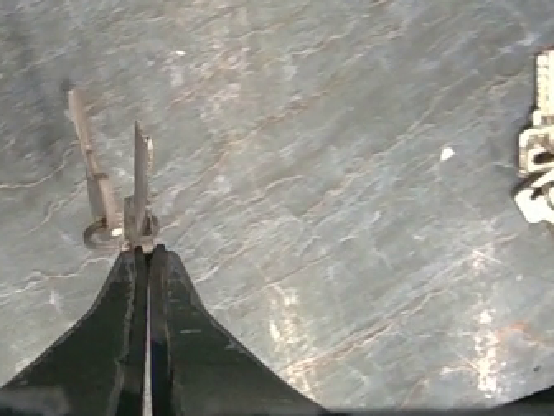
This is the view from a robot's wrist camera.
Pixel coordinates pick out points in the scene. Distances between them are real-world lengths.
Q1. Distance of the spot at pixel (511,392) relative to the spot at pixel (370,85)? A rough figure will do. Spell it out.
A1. sixteen centimetres

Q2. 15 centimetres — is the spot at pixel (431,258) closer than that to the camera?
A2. no

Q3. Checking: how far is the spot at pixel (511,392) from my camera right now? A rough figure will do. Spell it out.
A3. thirty centimetres

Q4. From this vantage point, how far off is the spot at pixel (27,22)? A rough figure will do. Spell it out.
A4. seventeen centimetres

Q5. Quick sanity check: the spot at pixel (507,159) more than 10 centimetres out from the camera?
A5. yes

